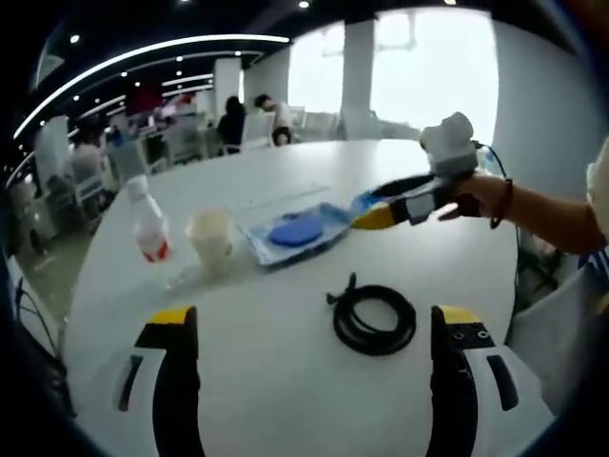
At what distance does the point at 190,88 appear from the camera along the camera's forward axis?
12.331 ft

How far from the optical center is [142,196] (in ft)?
0.601

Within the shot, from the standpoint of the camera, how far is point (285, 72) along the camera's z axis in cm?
354.9

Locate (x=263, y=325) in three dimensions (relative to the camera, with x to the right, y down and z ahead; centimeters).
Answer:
(-6.2, 12.7, 22.5)

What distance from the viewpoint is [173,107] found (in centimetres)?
367.3

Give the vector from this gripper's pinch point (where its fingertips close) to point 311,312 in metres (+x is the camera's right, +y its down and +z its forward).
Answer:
(0.001, 0.065, 0.122)

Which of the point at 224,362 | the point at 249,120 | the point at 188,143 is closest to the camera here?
the point at 224,362

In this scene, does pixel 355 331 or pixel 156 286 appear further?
pixel 156 286

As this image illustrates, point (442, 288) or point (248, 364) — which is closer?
point (248, 364)

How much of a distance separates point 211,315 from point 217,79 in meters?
5.684

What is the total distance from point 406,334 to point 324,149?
1002 mm

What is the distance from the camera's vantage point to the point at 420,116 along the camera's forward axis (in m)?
1.882

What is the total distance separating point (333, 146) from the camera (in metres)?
1.125

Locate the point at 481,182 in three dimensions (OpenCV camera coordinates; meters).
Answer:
(0.206, -0.051, 0.178)

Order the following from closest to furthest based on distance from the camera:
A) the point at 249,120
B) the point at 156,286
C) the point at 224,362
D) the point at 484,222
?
the point at 224,362
the point at 156,286
the point at 484,222
the point at 249,120

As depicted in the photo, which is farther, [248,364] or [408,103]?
[408,103]

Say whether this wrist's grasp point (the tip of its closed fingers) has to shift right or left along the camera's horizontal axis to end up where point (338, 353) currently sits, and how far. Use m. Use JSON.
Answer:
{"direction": "right", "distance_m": 0.032}

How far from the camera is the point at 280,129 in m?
2.468

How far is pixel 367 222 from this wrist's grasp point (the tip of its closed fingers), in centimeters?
12.9

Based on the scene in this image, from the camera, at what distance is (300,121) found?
2686mm

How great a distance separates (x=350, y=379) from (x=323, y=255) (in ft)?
0.683

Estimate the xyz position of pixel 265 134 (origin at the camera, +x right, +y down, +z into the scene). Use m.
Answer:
(-0.525, -1.005, 2.083)

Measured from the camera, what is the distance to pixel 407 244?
37.2cm

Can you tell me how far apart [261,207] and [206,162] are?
57.7cm

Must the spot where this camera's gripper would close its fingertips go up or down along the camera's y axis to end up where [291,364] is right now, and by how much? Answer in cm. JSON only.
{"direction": "down", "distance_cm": 10.5}

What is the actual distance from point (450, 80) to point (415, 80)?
1.532 ft

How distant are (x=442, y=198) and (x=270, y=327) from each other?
0.854 feet
